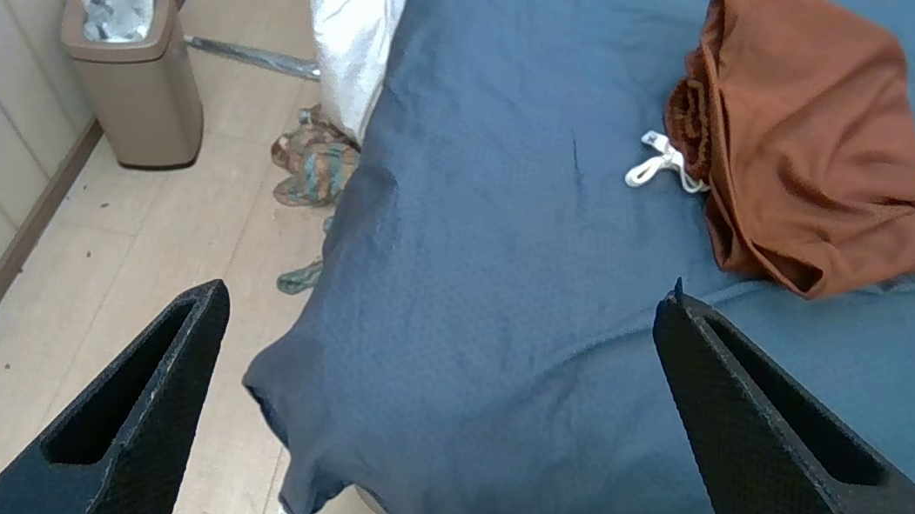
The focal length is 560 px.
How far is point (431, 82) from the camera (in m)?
0.506
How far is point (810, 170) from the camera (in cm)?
45.2
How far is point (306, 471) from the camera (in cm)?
46.3
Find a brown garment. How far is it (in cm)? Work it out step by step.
Pixel: (789, 120)
Opposite edges: (687, 171), (909, 111)
Span in the image = sqrt((909 - 687)^2 + (171 - 111)^2) = 230 px
True span ≈ 19.9 cm
Depth = focal length * true span / span in the image = 560 * 19.9 / 230 = 48.5 cm
